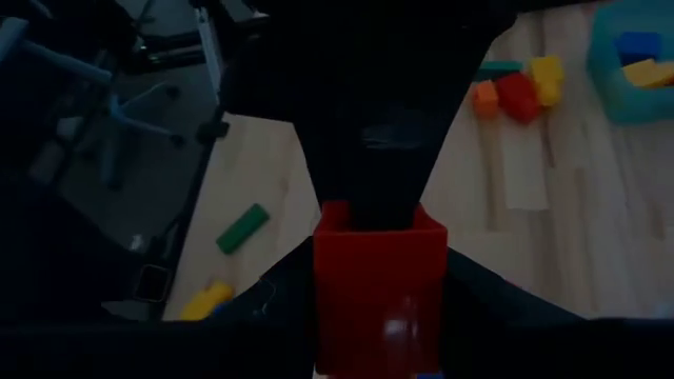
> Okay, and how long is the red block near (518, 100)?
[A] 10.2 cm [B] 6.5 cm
B
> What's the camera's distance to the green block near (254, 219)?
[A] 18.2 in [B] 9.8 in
A
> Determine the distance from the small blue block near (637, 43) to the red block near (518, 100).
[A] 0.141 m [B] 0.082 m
A
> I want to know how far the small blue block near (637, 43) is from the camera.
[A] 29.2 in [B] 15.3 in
B
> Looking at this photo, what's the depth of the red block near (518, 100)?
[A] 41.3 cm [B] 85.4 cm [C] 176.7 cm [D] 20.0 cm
A
